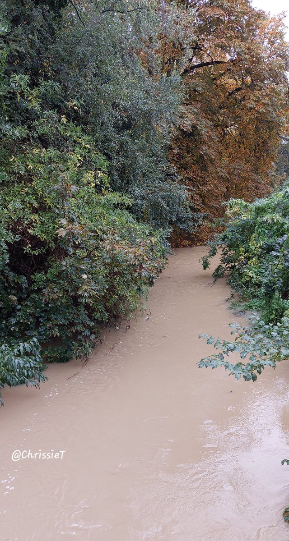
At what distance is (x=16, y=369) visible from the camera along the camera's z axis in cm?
413

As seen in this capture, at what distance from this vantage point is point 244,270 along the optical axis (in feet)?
24.4

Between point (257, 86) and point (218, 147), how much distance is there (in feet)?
7.88

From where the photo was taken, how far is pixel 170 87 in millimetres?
8914

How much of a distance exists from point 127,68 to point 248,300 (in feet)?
16.9

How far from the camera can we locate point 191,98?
13938mm

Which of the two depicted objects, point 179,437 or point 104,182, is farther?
point 104,182

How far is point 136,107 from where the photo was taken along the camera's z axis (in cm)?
794

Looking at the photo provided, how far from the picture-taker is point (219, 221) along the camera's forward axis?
10.6 m

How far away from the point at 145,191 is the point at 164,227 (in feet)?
3.86

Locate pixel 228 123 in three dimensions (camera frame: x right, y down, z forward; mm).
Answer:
(3251, -5692, 15062)

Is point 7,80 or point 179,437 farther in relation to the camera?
point 7,80

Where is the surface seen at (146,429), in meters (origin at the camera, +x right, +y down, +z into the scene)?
(0.02, 1.65, 4.03)

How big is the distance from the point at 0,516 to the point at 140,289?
371 centimetres

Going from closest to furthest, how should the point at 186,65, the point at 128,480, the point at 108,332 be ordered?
the point at 128,480 → the point at 108,332 → the point at 186,65

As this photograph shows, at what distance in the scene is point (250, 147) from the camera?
16.5m

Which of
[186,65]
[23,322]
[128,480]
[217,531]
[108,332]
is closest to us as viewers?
[217,531]

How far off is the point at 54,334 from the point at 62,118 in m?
3.09

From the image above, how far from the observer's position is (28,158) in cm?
524

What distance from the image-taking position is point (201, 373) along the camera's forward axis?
509 centimetres

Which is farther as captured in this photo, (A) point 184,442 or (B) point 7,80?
(B) point 7,80

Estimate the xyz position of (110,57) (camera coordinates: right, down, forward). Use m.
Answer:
(-0.58, -3.63, 6.65)

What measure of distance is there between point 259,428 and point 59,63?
5916mm
